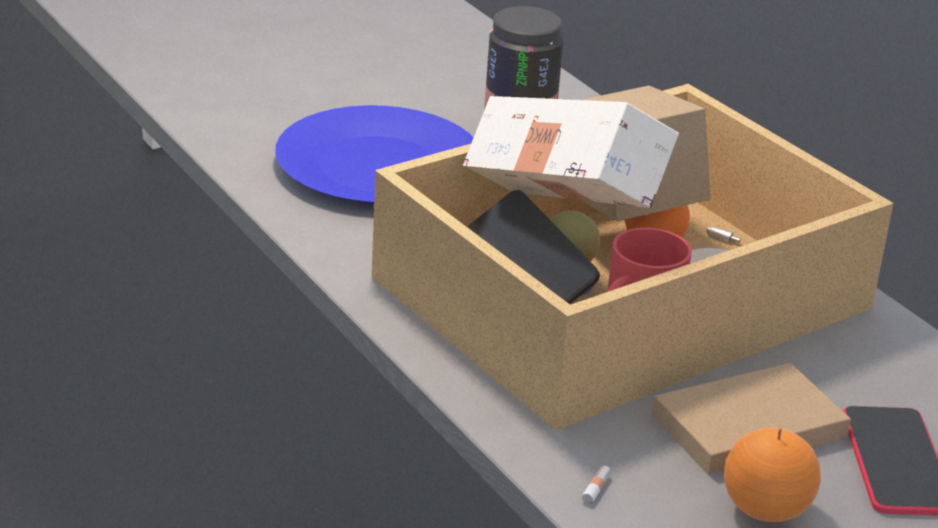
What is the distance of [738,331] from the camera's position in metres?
1.76

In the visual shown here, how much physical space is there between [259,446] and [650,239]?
1.08 meters

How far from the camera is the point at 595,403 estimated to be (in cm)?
168.2

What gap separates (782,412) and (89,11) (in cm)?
113.1

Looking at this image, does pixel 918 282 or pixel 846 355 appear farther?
pixel 918 282

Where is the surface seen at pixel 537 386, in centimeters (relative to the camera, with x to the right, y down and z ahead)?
(6.1, 10.9, 167.2)

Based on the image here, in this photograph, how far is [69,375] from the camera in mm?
2817

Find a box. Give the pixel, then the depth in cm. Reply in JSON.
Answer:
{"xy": [572, 149], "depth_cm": 170.0}

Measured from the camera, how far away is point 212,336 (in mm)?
2930

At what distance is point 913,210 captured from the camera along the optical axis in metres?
3.42

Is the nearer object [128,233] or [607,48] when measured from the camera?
[128,233]

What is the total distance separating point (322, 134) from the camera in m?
2.10

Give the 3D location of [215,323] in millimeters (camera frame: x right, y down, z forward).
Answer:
(-399, 93, 2964)

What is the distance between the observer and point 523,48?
2.05 meters

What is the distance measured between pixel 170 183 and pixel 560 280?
5.614 feet

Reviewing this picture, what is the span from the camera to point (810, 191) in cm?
188.5

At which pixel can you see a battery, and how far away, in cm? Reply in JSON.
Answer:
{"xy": [596, 485], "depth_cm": 158.4}

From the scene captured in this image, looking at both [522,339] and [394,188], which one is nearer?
[522,339]

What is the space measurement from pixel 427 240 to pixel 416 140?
1.222 ft
